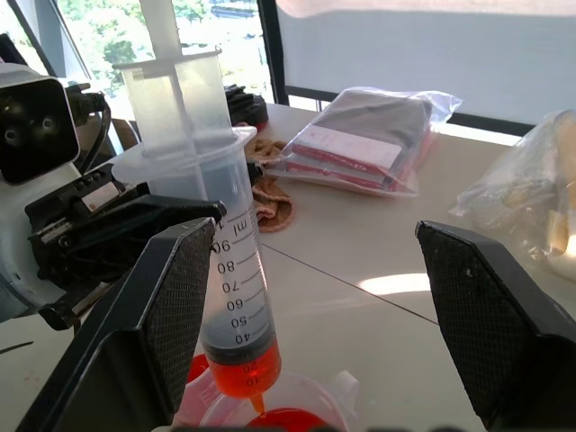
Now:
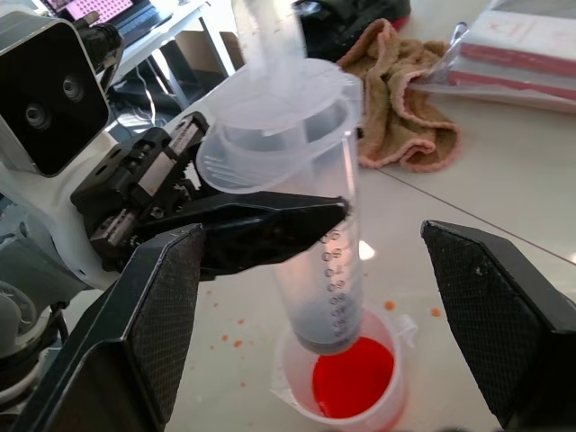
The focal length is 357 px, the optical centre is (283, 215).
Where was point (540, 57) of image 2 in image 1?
[338, 156]
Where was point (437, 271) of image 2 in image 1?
on the gripper
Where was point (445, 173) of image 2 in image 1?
[282, 232]
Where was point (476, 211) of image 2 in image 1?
[301, 258]
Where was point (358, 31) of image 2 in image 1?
hidden
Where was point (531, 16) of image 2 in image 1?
[334, 131]
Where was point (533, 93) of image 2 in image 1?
[337, 178]
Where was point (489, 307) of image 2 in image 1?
on the gripper
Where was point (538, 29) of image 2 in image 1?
[337, 139]
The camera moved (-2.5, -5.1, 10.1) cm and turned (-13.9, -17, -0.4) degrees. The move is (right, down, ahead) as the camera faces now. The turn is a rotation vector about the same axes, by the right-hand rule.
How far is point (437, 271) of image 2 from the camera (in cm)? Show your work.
Same point in image 1: it moves with the camera, so can't triangulate
Depth by eye ≈ 9.7 cm
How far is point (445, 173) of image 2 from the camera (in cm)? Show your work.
Same point in image 1: (282, 232)
Lens distortion: small
Corrected for the turn = (282, 232) rotated by (13.9, 17, 0.4) degrees = (393, 143)
Disparity in x = 393 − 445 = -52 px
Pixels from centre = 393 − 283 = 110 px
Depth = (focal length × move right − pixels from centre × move ahead) ÷ disparity = (357 × (-2.5) − 110 × 10.1) ÷ (-52) = (-892.5 − 1111) ÷ (-52) = -2003.5 ÷ (-52) = 38.5 cm
